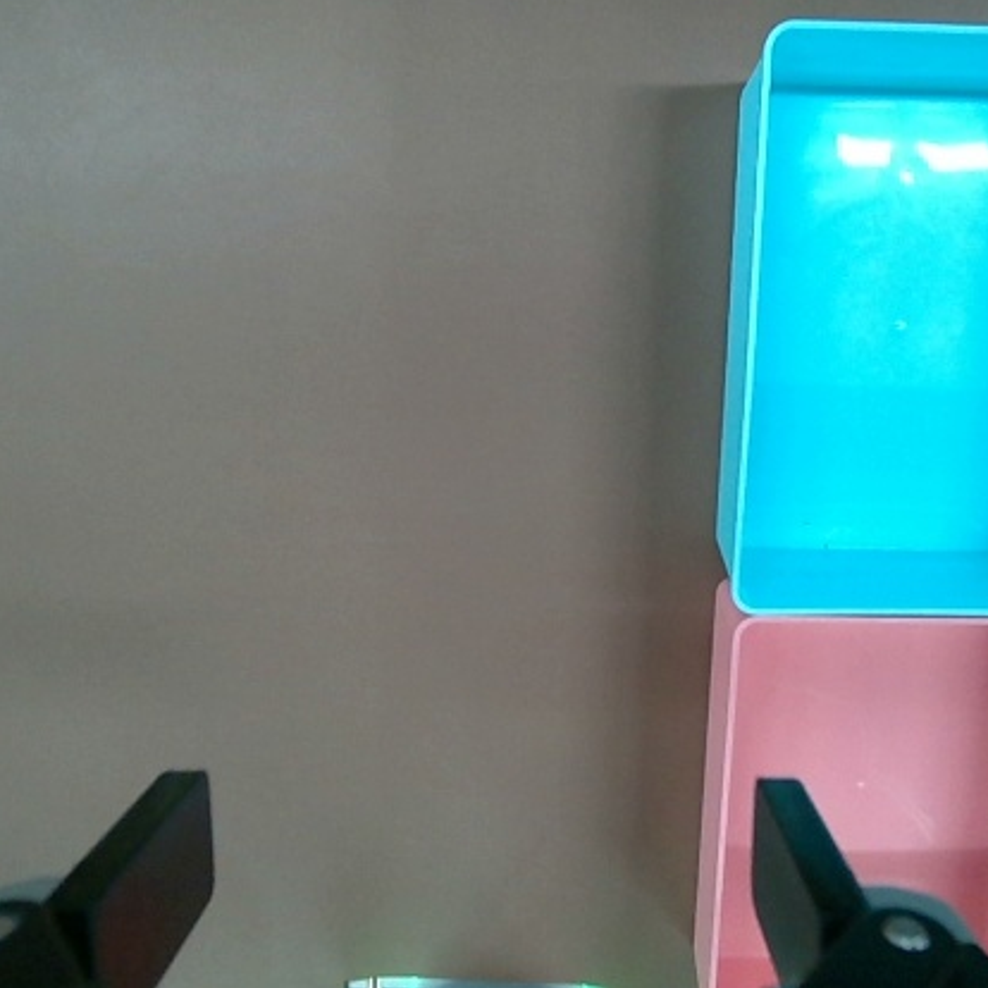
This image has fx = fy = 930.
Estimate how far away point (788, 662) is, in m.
0.639
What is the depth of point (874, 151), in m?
0.575
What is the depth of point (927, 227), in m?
0.584
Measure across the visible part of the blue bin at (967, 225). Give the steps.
Actual size ≈ 32.1 cm
Edge pixels: (952, 613), (985, 27)
Size in the image = sqrt((985 - 952)^2 + (613 - 27)^2) = 587 px
